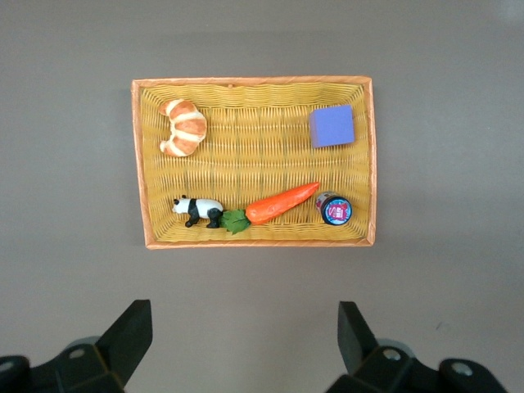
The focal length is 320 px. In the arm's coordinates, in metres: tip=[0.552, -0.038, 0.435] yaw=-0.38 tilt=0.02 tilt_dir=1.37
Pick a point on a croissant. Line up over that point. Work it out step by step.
Croissant: pixel (188, 122)
Going straight down, the gripper lands at: (260, 219)
Gap right in the image ≈ -0.116 m
Gap up in the image ≈ 0.169 m
Image right, in the arm's axes = (cos(yaw), sin(yaw)) = (cos(-0.38), sin(-0.38)) = (0.929, -0.371)
Image up, in the arm's axes = (-sin(yaw), cos(yaw)) = (0.371, 0.929)
Move = gap right × image right + gap up × image up = -0.116 × (0.929, -0.371) + 0.169 × (0.371, 0.929) = (-0.045, 0.200) m
New position = tip + move = (0.552, -0.038) + (-0.045, 0.200) = (0.507, 0.162) m
Distance to move = √((-0.045)² + 0.200²) = 0.205 m
Lined up to begin with (within 0.02 m)? 0.205 ≥ 0.02, so no
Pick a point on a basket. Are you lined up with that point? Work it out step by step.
Basket: pixel (255, 155)
Going straight down, the gripper lands at: (260, 219)
Gap right in the image ≈ -0.005 m
Gap up in the image ≈ 0.115 m
Image right, in the arm's axes = (cos(yaw), sin(yaw)) = (cos(-0.38), sin(-0.38)) = (0.929, -0.371)
Image up, in the arm's axes = (-sin(yaw), cos(yaw)) = (0.371, 0.929)
Move = gap right × image right + gap up × image up = -0.005 × (0.929, -0.371) + 0.115 × (0.371, 0.929) = (0.038, 0.109) m
New position = tip + move = (0.552, -0.038) + (0.038, 0.109) = (0.590, 0.071) m
Distance to move = √(0.038² + 0.109²) = 0.115 m
Lined up (within 0.02 m)? 0.115 ≥ 0.02, so no
